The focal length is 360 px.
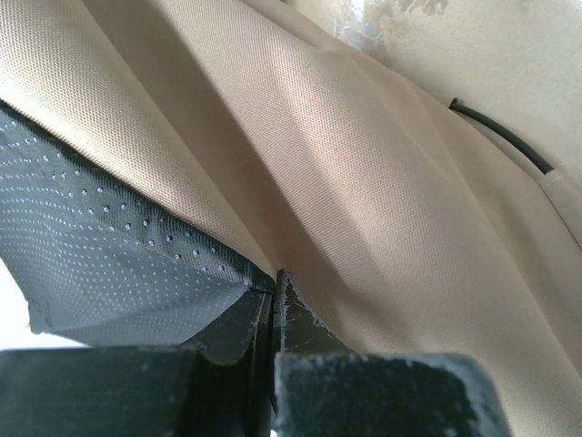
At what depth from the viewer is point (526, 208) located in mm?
250

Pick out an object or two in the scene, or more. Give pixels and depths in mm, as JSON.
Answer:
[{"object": "thin black pole", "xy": [506, 134], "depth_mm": 267}]

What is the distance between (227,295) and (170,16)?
12.9 centimetres

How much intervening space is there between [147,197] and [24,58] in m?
0.06

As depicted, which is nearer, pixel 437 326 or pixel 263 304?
pixel 263 304

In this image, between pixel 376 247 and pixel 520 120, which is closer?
pixel 376 247

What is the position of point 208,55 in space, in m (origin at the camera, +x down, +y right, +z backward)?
(-0.077, -0.041, -0.163)

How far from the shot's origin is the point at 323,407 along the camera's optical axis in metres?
0.03

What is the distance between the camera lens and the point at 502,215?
245mm

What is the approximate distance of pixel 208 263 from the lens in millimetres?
126

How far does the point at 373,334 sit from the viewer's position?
0.16m

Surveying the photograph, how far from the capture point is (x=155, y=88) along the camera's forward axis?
0.516 ft

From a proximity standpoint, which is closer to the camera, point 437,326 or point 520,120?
point 437,326

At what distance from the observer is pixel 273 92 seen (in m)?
0.16

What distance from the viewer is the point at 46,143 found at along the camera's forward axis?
0.12 m

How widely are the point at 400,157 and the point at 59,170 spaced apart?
134 mm

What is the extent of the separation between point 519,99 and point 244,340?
0.888ft

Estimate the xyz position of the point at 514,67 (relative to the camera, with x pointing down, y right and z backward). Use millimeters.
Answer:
(-109, 154, -248)
